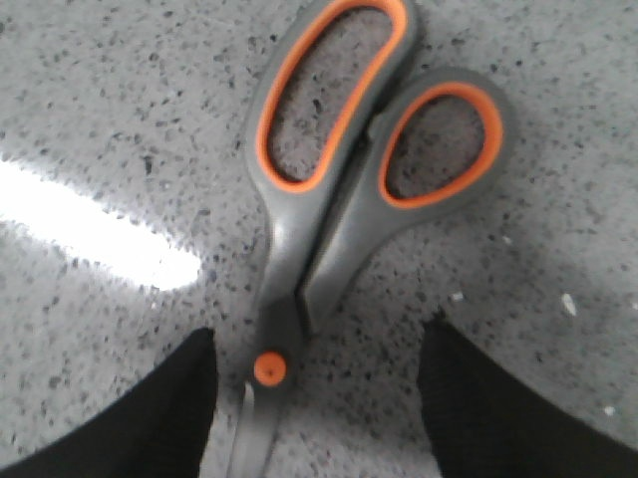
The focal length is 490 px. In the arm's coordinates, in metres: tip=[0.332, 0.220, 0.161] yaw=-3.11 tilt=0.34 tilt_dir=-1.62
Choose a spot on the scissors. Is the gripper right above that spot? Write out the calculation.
Scissors: pixel (317, 251)
Where the gripper would land: (321, 327)
Error right in the image ≈ -0.001 m
Error up in the image ≈ 0.024 m
Image right, in the arm's axes = (cos(yaw), sin(yaw)) = (cos(-3.11), sin(-3.11)) = (-1.000, -0.032)
Image up, in the arm's axes = (-sin(yaw), cos(yaw)) = (0.032, -1.000)
Move = error right × image right + error up × image up = -0.001 × (-1.000, -0.032) + 0.024 × (0.032, -1.000) = (0.002, -0.024) m
Goal = tip + move = (0.332, 0.220) + (0.002, -0.024) = (0.334, 0.196) m
Distance to move = √(0.002² + (-0.024)²) = 0.024 m
Lined up (within 0.02 m)? 0.024 ≥ 0.02, so no
